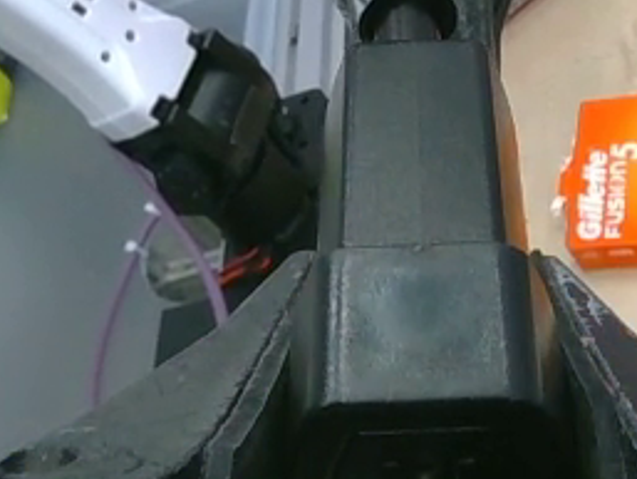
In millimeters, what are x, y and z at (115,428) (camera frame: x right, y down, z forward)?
(-16, 15, 83)

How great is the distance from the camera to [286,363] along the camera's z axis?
0.098m

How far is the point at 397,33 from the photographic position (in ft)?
0.463

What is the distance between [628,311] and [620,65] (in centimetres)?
17.1

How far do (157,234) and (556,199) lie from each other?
290 mm

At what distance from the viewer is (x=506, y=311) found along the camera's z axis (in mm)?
91

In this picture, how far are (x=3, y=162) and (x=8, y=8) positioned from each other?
385 millimetres

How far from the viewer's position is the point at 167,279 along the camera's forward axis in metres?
0.677

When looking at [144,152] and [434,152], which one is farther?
[144,152]

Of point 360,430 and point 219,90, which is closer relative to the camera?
point 360,430

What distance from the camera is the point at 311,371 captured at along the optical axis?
0.091m

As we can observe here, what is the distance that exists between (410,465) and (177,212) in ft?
1.712

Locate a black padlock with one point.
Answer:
(417,289)

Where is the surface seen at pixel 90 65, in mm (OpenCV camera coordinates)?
(-116, -90, 513)

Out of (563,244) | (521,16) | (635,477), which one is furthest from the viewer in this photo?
(521,16)

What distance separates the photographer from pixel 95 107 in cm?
53.4

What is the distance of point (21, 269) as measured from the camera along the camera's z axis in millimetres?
765

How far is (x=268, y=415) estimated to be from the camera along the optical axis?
0.289ft
